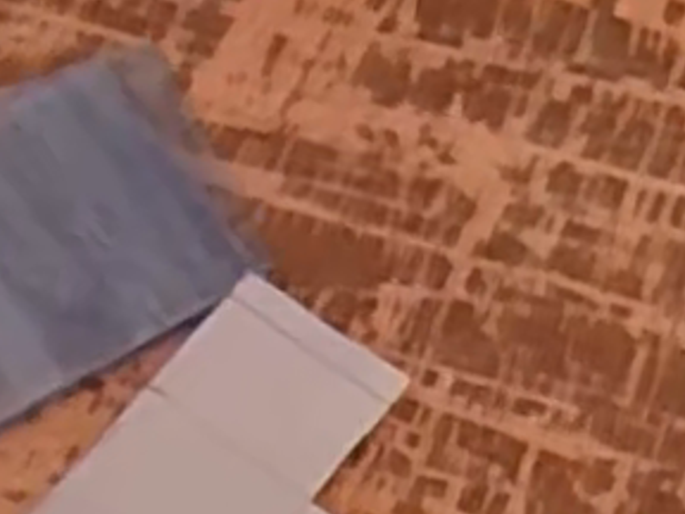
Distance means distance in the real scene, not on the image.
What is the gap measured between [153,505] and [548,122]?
0.18m

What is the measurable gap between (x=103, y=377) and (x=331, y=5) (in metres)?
0.17

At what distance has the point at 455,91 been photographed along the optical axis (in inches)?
21.32

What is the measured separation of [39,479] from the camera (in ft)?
1.49

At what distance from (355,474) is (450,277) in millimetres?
75

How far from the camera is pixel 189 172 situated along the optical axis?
1.678ft

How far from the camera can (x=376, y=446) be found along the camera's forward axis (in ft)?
1.49

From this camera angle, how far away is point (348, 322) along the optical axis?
48.2cm

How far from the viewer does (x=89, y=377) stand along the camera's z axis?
0.47 metres

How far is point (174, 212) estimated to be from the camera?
0.50 m

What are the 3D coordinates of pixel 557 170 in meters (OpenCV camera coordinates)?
(0.069, -0.027, 0.516)

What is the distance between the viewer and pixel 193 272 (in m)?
0.49

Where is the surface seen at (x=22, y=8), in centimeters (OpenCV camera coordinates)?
(-11.0, -8.5, 57.5)

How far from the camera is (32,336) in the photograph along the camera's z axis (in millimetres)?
480

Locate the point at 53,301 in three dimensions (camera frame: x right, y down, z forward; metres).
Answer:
(-0.085, 0.013, 0.487)
